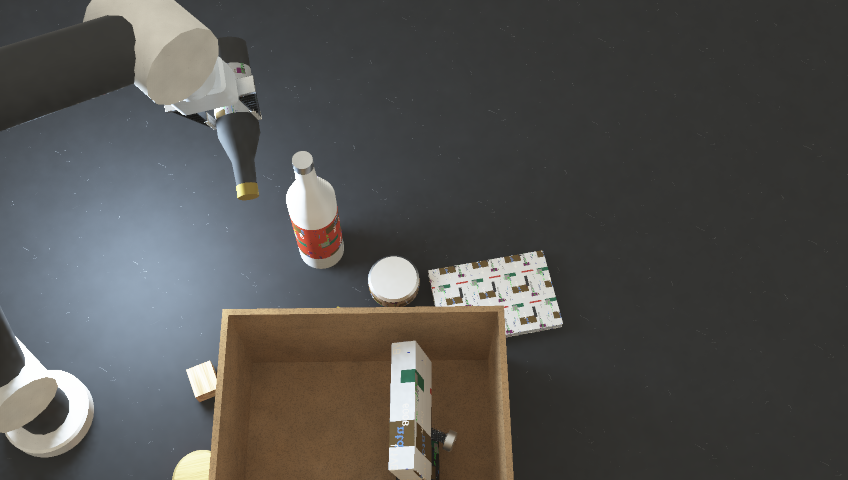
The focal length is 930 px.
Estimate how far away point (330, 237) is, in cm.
150.3
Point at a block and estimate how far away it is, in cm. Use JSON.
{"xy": [203, 380], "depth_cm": 147.8}
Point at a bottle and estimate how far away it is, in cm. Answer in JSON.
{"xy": [314, 215], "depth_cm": 142.1}
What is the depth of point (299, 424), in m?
1.474
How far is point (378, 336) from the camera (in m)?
1.412
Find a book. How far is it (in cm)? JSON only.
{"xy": [502, 287], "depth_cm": 156.3}
